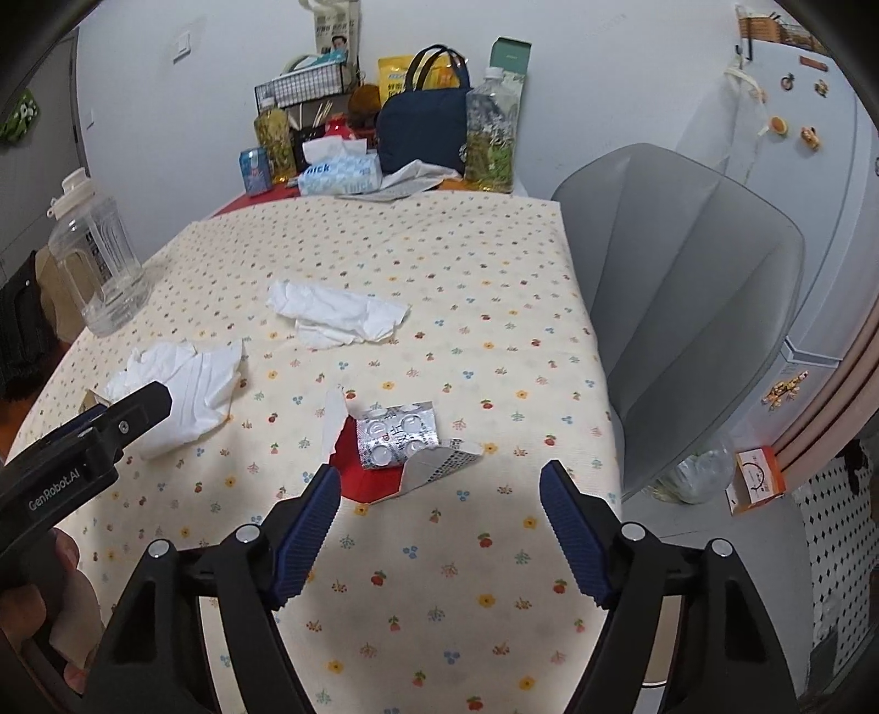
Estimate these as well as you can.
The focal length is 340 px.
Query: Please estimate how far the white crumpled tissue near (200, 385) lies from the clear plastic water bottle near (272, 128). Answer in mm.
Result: Around 708 mm, point to point.
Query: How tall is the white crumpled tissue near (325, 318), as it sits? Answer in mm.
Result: I'd say 30 mm.
